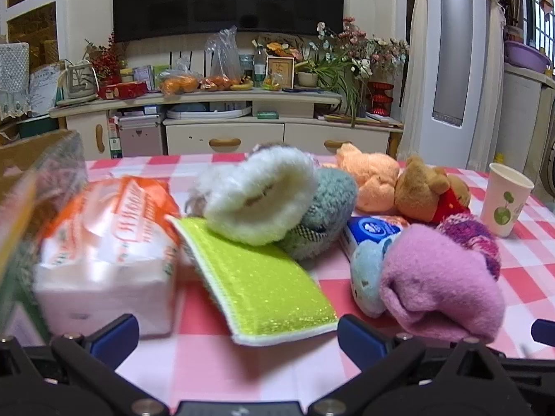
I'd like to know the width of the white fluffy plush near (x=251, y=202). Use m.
around 0.075m
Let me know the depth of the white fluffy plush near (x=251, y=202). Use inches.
around 7.7in
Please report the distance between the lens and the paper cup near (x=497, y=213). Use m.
around 0.277m
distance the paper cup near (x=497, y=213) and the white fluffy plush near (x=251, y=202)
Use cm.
around 31.5cm
